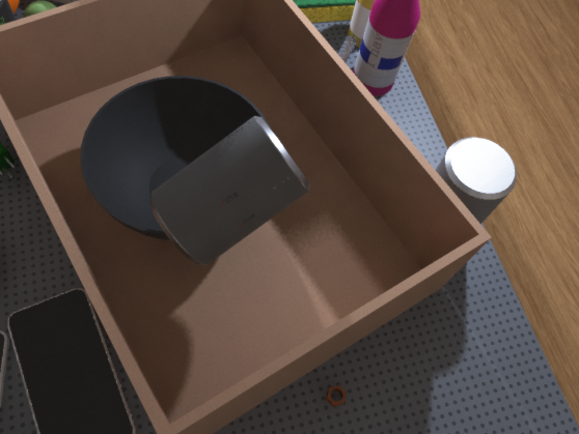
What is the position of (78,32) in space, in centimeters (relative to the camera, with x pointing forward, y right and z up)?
(55.3, -21.2, 18.5)

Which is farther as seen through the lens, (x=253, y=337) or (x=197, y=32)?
(x=197, y=32)

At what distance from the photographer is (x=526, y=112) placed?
158.2cm

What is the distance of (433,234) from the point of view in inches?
20.41

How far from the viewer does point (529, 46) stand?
5.612 feet

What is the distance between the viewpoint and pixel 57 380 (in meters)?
0.476

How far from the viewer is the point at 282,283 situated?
1.786 feet

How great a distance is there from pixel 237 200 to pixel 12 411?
0.891 ft

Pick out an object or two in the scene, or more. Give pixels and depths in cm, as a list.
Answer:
- bottle (389, 31): 58.3 cm
- can (227, 193): 40.7 cm

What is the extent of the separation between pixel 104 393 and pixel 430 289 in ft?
1.004

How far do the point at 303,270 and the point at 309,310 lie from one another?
1.62 inches

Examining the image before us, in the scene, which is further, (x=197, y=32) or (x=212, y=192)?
(x=197, y=32)

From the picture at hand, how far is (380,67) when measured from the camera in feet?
2.067

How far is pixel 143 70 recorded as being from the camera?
64.7cm

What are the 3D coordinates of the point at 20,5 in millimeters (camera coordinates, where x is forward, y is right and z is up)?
(681, -333, 262)

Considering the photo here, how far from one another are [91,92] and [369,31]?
32.0cm

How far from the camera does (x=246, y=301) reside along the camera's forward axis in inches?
20.94

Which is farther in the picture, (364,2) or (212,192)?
(364,2)
